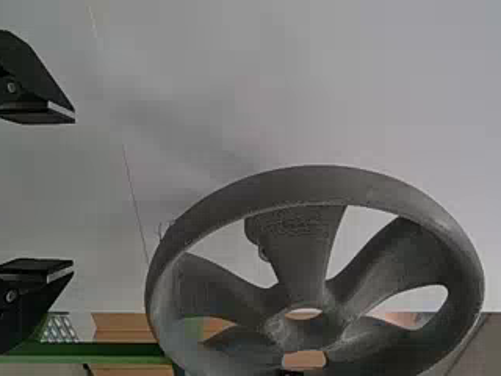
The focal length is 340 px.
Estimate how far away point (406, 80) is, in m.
0.406
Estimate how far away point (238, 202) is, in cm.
24.3
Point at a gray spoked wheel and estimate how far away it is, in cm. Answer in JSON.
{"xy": [290, 201], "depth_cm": 22.4}
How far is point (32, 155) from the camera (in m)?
0.476
